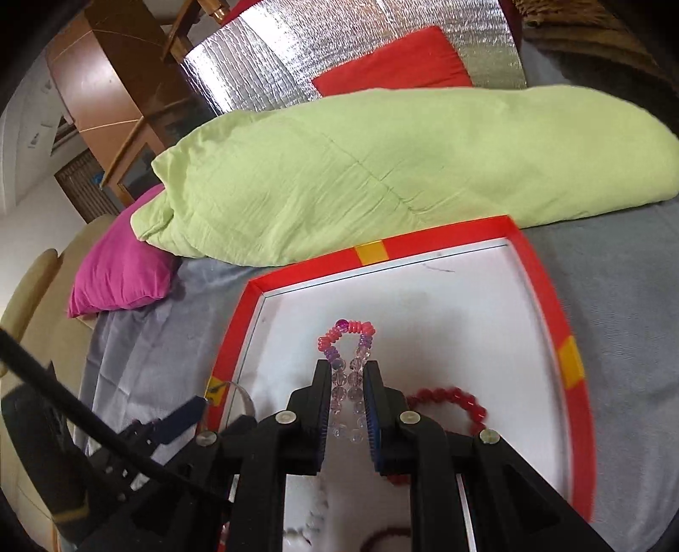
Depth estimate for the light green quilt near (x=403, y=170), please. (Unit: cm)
21.3
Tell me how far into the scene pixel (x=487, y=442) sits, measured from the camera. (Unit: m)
0.061
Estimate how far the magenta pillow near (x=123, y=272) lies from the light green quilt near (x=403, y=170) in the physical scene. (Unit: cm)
54.5
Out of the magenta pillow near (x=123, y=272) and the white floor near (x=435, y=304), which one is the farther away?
magenta pillow
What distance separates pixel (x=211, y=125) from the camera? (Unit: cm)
34.0
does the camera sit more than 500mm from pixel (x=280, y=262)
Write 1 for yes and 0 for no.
0
